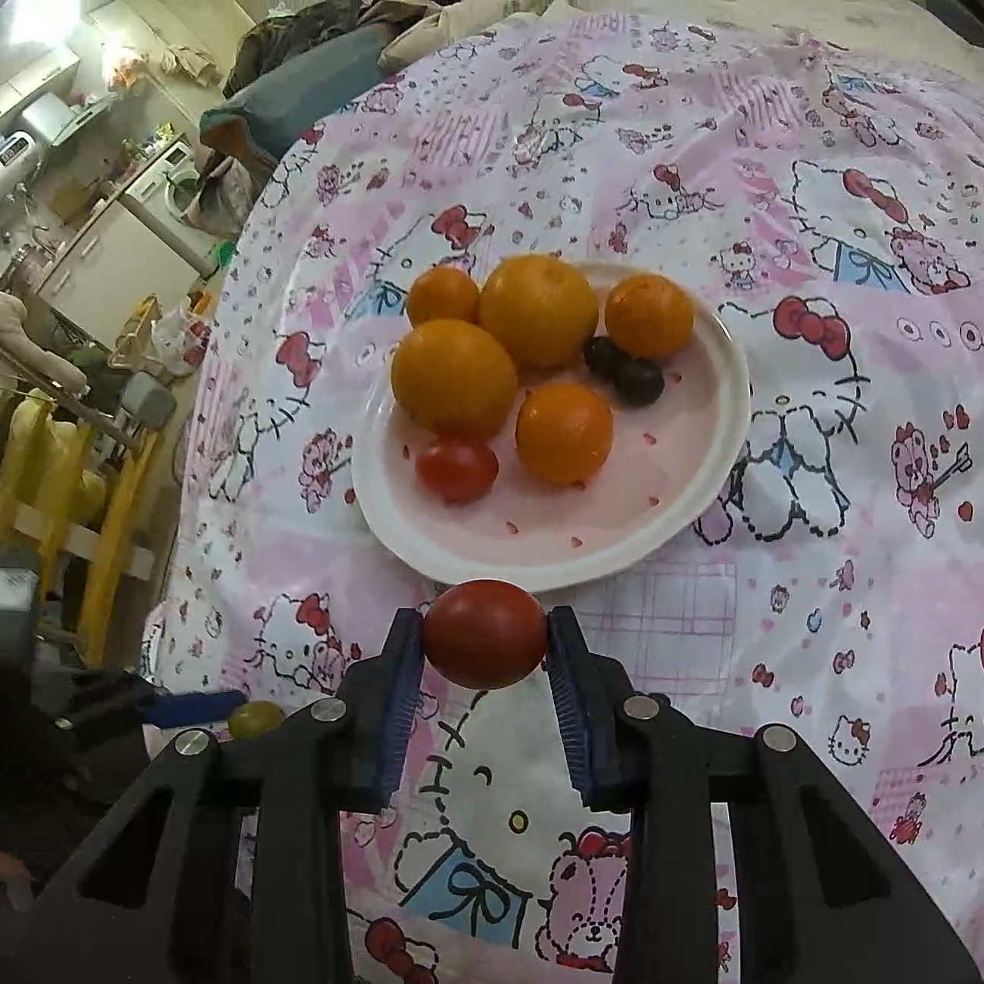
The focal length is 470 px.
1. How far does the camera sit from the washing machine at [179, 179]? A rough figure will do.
167cm
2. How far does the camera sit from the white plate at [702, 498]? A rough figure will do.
16cm
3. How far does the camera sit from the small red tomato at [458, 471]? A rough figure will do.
21cm
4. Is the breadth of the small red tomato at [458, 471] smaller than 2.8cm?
no
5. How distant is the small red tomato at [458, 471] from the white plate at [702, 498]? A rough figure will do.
11cm
